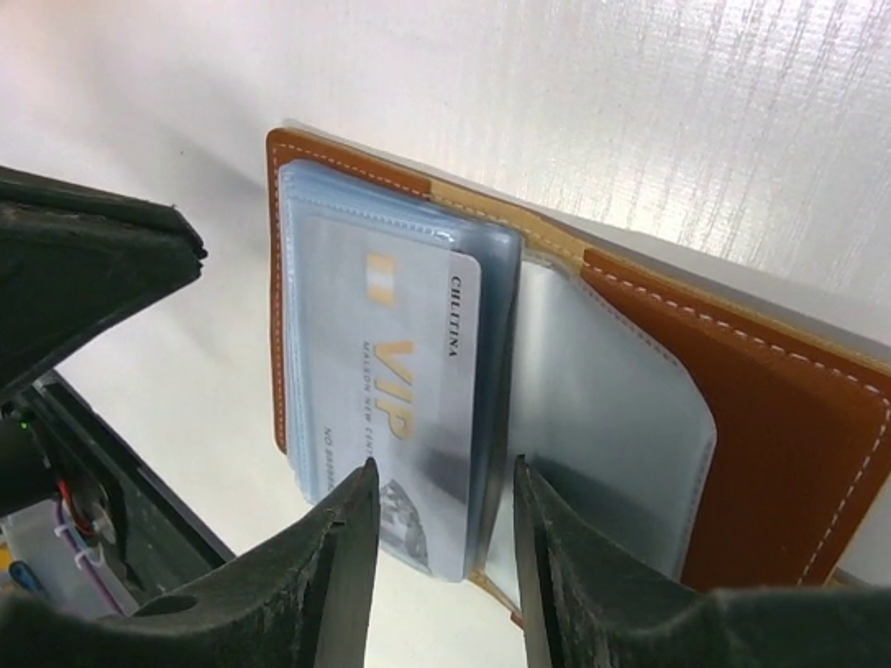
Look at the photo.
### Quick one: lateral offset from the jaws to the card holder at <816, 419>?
right by 2.4 inches

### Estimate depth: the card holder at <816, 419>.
4.0 inches

